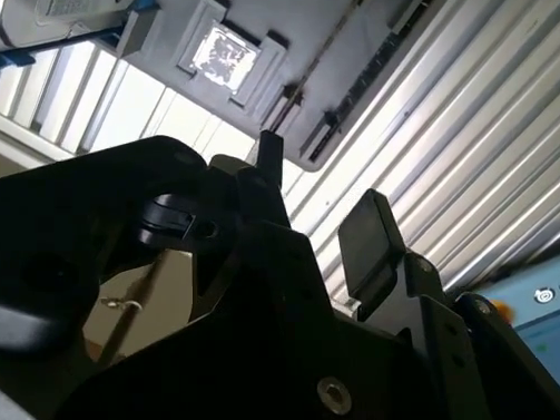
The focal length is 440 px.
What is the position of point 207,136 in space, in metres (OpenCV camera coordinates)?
(-0.058, -0.059, 0.354)

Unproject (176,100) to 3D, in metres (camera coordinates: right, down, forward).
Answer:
(-0.080, -0.084, 0.341)

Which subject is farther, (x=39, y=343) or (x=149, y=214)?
(x=149, y=214)

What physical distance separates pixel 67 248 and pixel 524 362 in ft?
0.300

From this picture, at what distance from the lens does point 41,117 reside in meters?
0.359

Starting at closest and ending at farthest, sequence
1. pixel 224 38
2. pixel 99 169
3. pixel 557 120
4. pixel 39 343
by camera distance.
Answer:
pixel 39 343
pixel 99 169
pixel 224 38
pixel 557 120

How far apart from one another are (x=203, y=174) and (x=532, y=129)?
1.017 feet

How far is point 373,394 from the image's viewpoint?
7.4 cm

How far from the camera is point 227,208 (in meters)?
0.101

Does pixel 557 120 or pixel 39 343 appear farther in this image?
pixel 557 120

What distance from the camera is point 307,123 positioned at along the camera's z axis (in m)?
0.330

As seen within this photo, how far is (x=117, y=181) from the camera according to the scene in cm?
9.3

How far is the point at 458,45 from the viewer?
0.987ft

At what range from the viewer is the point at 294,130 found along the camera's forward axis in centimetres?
33.4

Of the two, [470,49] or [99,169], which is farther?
[470,49]

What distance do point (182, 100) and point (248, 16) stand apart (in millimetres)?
84

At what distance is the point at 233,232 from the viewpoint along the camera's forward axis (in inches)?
4.12

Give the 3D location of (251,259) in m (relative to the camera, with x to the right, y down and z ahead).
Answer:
(-0.006, 0.010, 0.091)

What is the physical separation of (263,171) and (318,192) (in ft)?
0.816

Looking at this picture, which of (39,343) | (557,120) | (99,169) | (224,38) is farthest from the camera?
(557,120)

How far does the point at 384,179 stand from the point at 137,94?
207 millimetres

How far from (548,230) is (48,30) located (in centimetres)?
39.1

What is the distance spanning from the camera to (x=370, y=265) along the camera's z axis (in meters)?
0.128
